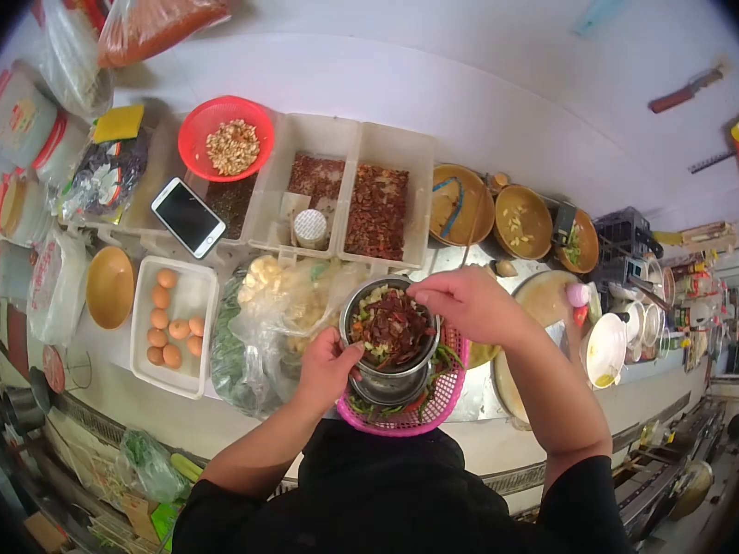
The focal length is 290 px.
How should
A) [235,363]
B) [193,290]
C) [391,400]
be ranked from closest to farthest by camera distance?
1. [235,363]
2. [391,400]
3. [193,290]

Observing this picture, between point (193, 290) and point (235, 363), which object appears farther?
point (193, 290)

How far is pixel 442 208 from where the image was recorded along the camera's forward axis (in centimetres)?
64.2

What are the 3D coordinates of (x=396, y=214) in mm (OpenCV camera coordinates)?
(60, -141, 628)

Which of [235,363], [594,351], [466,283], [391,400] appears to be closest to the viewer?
[466,283]

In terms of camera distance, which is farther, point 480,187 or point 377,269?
point 480,187

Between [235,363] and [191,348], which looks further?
[191,348]

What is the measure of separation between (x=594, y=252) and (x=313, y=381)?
2.719 ft

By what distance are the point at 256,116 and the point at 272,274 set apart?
308 mm

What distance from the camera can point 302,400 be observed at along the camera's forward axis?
33.7cm

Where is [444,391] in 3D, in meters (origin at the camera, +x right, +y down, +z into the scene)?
(0.156, 0.239, 0.547)

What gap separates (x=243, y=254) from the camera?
23.17 inches

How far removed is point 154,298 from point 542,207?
0.979 metres

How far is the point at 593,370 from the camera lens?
25.59 inches

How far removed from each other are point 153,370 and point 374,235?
0.571 m

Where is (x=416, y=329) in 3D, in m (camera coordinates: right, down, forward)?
(0.069, 0.079, 0.417)

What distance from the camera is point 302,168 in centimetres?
60.5

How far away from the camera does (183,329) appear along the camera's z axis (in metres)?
0.500

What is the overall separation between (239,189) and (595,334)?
998 millimetres

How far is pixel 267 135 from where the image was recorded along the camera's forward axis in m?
0.455

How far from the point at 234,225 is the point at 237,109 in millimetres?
234

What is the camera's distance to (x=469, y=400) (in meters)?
0.608

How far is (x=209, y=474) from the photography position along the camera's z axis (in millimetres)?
284
